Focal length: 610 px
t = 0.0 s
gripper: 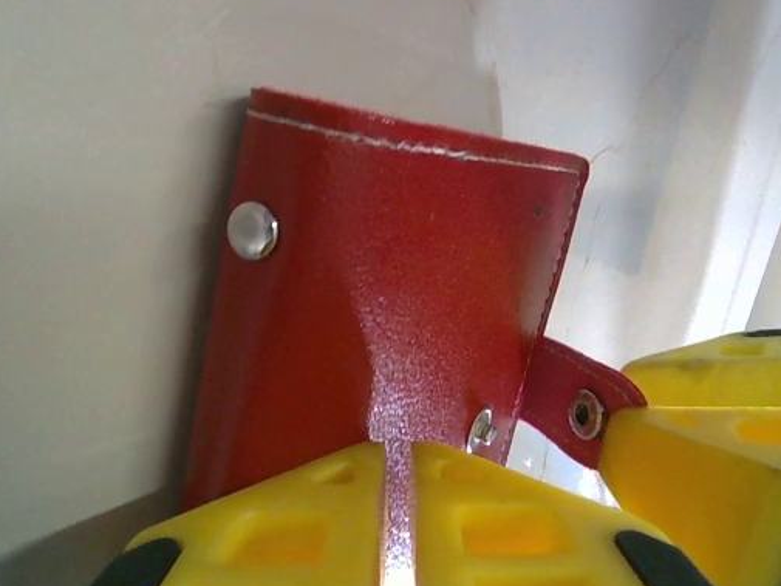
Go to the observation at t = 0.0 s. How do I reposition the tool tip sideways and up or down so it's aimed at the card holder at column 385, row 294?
0 cm left, then 3 cm up
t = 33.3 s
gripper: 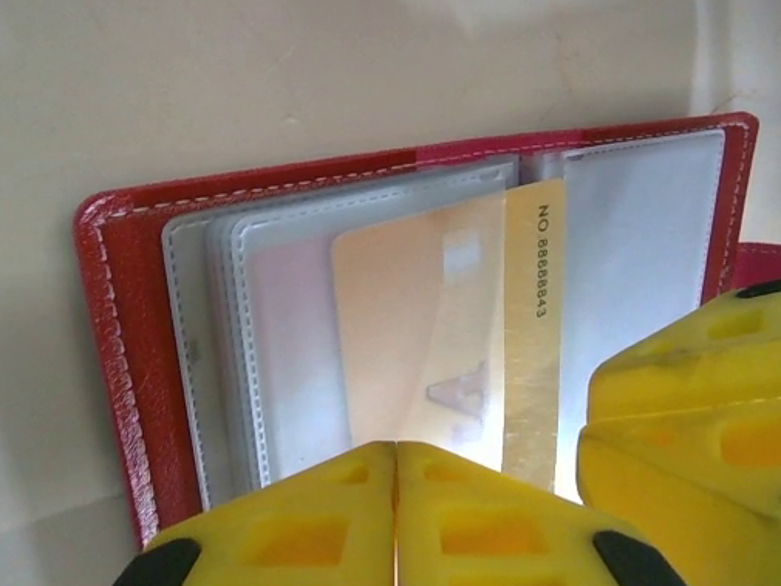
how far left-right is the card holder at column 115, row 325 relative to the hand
4 cm left
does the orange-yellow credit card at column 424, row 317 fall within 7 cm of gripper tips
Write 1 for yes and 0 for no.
1
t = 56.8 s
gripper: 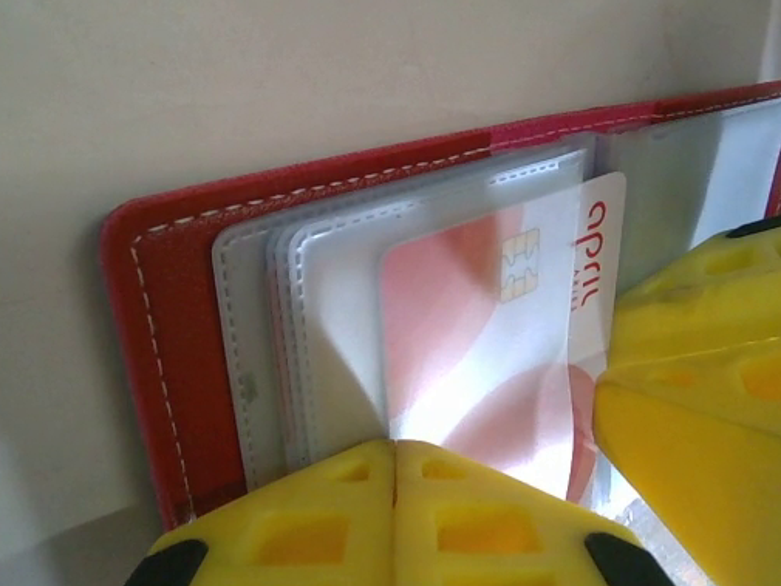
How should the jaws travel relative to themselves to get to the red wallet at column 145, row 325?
3 cm left, then 3 cm up, then 1 cm back
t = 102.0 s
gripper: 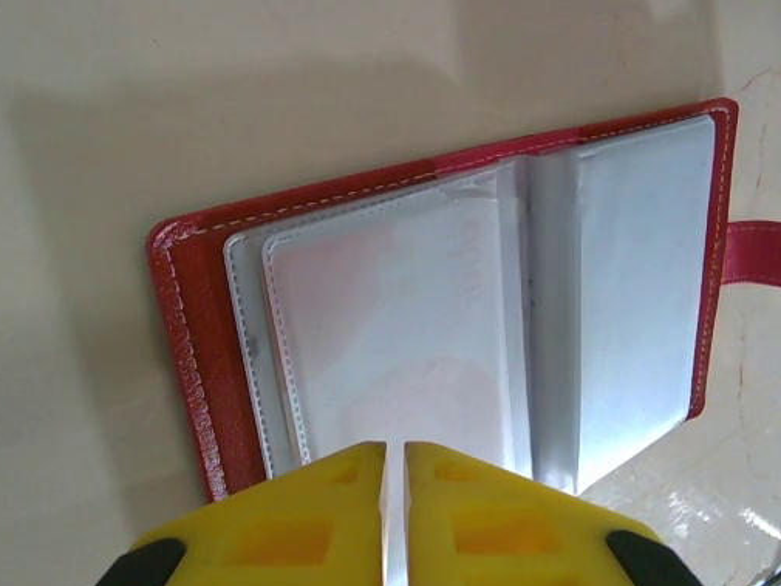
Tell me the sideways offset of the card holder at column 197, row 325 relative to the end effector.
3 cm left
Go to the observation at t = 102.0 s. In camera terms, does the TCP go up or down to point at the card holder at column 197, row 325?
up
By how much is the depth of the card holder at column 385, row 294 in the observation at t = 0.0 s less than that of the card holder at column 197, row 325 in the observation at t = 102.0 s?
2 cm
